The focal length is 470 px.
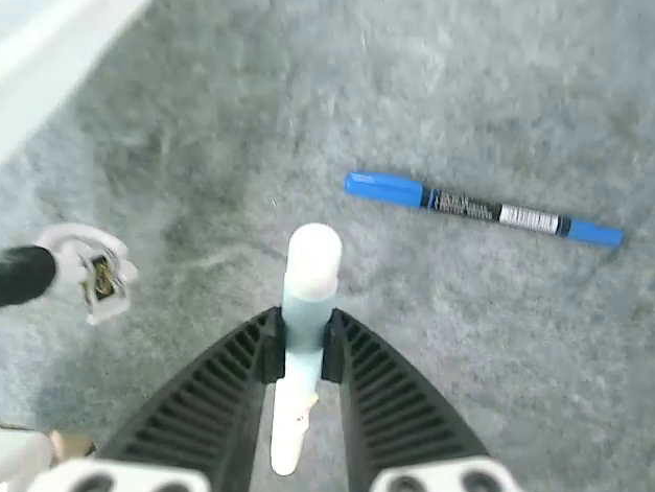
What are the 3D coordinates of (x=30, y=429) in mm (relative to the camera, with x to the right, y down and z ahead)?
(-183, 113, 293)

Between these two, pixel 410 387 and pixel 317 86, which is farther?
pixel 317 86

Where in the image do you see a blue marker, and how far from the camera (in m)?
(484, 209), 0.241 m

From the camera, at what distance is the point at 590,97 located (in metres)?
0.230

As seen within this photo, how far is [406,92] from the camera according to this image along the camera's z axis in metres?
0.242

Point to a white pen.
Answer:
[311,259]

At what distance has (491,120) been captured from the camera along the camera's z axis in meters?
0.238

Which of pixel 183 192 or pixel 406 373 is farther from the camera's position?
pixel 183 192

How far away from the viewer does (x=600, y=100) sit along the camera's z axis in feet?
0.754

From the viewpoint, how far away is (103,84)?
265 millimetres

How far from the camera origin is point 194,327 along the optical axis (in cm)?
27.3

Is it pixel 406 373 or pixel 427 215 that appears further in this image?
pixel 427 215

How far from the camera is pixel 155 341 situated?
277 millimetres

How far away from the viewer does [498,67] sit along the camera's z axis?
23.5 centimetres

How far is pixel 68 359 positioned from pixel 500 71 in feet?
0.959

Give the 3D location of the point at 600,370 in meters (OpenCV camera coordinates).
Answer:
(0.141, 0.064, 0.242)

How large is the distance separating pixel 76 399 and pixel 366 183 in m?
0.217

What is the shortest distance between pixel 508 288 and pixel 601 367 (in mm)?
62

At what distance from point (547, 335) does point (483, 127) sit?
0.113 meters
